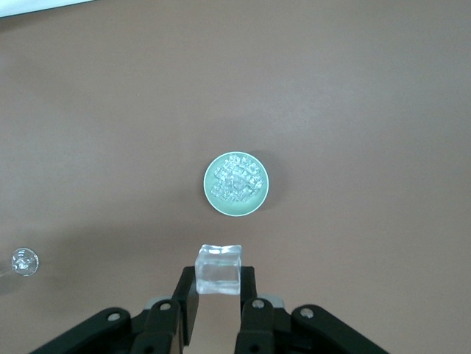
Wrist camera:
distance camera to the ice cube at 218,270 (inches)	6
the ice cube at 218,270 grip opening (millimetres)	24
